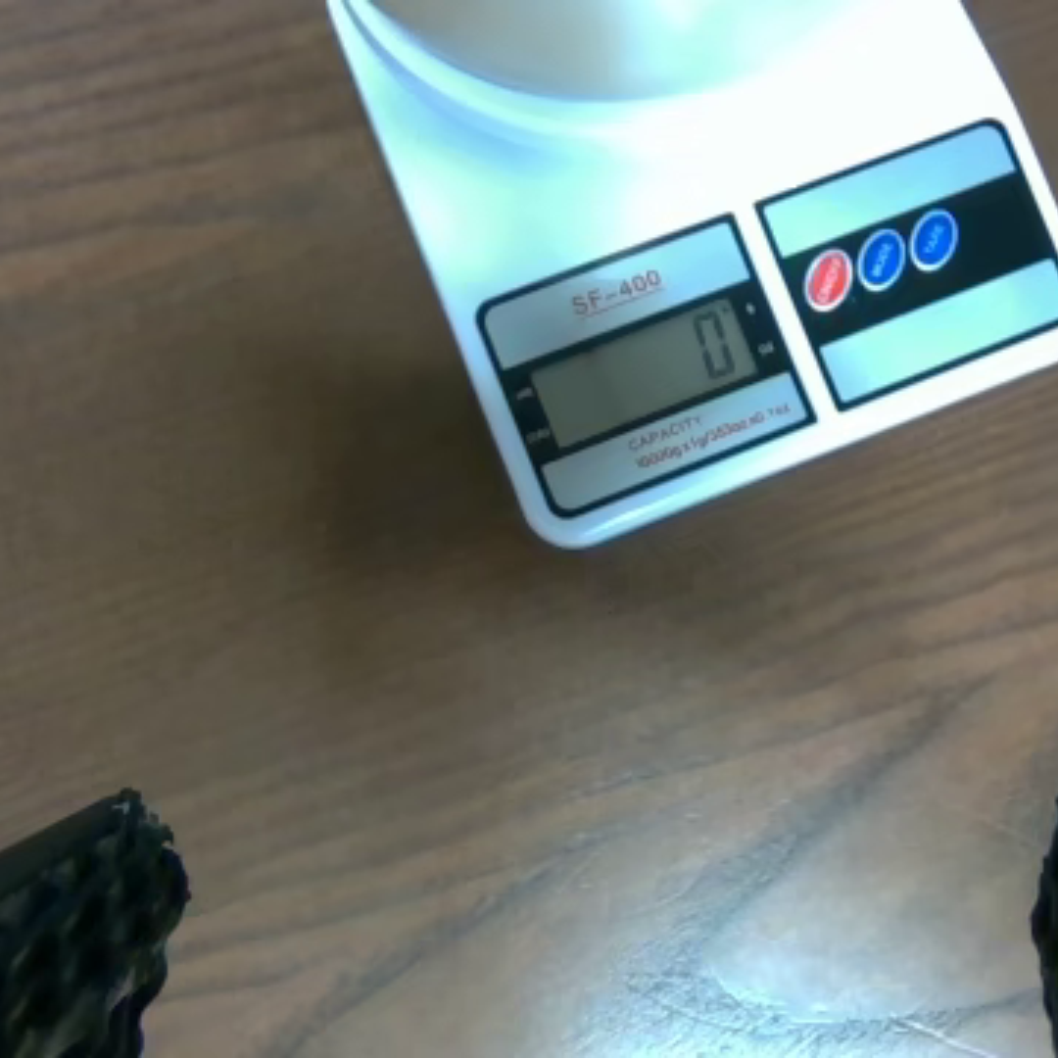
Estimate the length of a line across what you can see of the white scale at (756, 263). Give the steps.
Actual size ~ 14.9 cm
Edges: (437, 282), (990, 68)
Size in pixels = sqrt((990 - 437)**2 + (282 - 68)**2) = 593 px
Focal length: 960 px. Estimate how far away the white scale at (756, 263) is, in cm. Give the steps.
Distance from the camera = focal length * actual size / size in pixels = 960 * 14.9 / 593 = 24.1 cm
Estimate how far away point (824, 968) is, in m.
0.22
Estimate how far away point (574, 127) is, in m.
0.23
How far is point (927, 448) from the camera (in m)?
0.24
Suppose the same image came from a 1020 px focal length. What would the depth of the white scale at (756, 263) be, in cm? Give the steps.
Distance from the camera = focal length * actual size / size in pixels = 1020 * 14.9 / 593 = 25.6 cm
